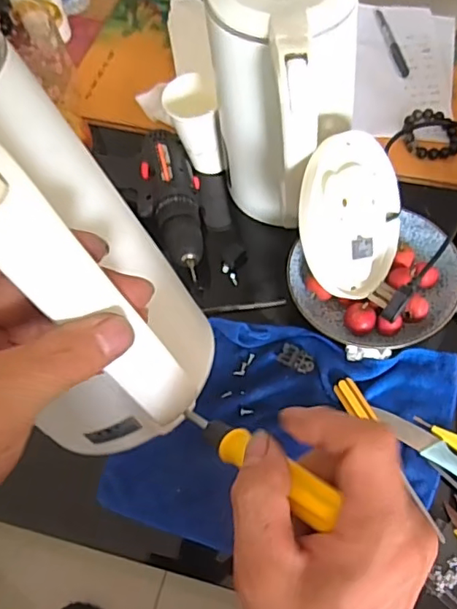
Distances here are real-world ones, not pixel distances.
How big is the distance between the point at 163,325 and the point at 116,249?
0.192 ft

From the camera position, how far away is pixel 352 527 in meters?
0.197

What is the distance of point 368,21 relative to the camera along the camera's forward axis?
0.782 metres

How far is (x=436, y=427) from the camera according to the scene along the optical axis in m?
0.483

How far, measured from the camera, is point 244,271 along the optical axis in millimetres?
741

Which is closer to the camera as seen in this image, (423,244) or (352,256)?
(352,256)

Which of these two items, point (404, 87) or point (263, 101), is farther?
point (404, 87)

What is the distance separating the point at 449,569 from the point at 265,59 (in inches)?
17.83

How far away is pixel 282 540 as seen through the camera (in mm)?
205

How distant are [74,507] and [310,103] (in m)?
0.389

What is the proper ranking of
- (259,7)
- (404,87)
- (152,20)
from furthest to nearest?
(152,20) > (404,87) > (259,7)

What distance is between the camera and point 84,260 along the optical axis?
0.227 m

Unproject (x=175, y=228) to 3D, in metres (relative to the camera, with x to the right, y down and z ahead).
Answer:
(-0.051, -0.074, 0.603)

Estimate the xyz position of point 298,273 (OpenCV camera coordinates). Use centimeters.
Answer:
(7.5, -2.8, 56.9)

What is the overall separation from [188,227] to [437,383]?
0.992ft

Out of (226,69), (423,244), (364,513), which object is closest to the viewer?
(364,513)

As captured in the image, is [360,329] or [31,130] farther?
[360,329]

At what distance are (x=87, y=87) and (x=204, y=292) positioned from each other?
1.113ft

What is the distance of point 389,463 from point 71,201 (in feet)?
0.635

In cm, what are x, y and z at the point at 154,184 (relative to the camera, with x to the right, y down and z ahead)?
(-7.5, -12.3, 63.0)

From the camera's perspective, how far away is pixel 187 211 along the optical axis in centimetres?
61.2

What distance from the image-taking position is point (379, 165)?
1.767ft

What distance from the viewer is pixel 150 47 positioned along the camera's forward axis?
816 millimetres
